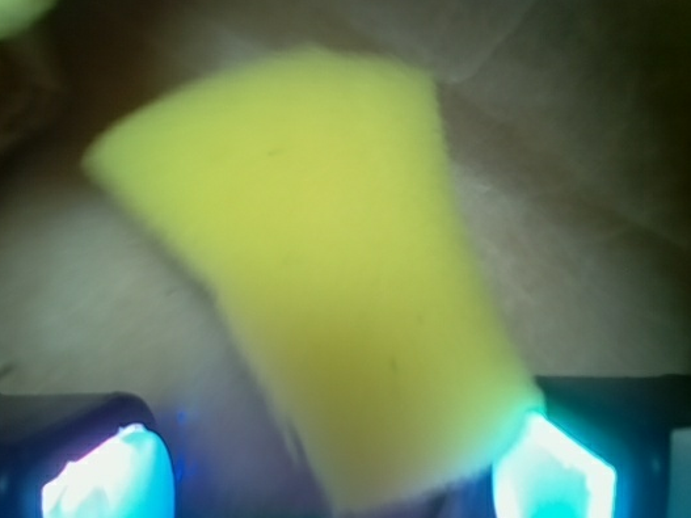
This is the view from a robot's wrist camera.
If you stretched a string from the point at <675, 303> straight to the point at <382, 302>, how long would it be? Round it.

Roughly 6 cm.

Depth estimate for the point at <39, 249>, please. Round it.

Roughly 7 cm.

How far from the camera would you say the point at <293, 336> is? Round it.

Roughly 8 cm.

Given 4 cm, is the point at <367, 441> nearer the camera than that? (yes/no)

No.

